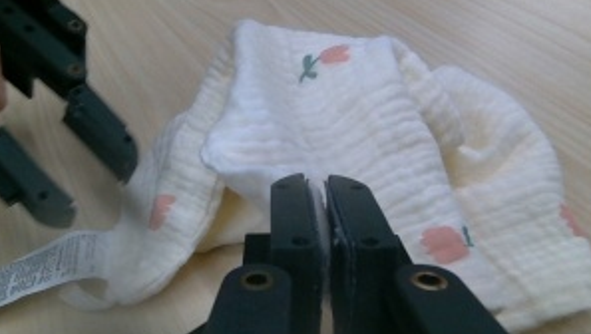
- true distance the spot at column 148, row 275 to the spot at column 448, row 307: 0.146 meters
- camera-to-spot at column 148, row 275 distance: 0.178 meters
- farther from camera (the spot at column 448, row 307 vs the spot at column 307, row 66): the spot at column 307, row 66
- depth excess of the spot at column 464, row 158 over the spot at column 446, row 309: 0.129 meters
